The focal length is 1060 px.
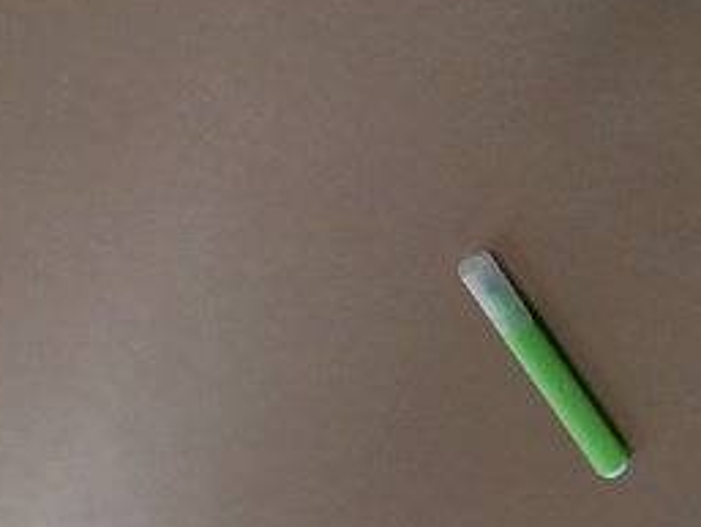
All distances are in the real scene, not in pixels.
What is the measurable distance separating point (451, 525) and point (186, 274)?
205 millimetres

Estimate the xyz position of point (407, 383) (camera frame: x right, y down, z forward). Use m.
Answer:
(0.027, 0.058, 0.509)

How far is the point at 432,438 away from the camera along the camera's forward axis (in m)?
0.531

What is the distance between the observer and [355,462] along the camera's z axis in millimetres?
570

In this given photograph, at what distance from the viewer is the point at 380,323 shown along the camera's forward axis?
1.598ft

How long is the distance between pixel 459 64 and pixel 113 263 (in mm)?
226

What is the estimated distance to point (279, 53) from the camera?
0.405m

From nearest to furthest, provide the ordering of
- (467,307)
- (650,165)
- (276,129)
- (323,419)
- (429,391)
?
(650,165) < (276,129) < (467,307) < (429,391) < (323,419)

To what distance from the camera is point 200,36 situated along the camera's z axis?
41.3cm

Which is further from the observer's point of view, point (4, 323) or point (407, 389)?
point (4, 323)

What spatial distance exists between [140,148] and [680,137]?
0.736ft

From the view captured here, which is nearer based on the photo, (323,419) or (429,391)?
(429,391)

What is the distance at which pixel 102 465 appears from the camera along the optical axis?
2.232ft

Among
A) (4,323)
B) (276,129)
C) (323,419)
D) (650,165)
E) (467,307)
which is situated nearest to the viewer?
(650,165)

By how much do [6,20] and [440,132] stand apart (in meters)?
0.188

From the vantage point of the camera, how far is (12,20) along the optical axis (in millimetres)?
441

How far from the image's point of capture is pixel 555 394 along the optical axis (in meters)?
0.461

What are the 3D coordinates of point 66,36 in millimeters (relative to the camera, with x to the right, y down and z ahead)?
(-117, -92, 438)

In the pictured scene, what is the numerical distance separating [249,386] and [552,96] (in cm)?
25.1

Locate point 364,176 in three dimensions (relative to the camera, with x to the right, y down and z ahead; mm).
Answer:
(5, -34, 431)

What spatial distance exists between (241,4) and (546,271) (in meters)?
0.157

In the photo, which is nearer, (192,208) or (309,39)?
(309,39)

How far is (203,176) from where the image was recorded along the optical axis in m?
0.464
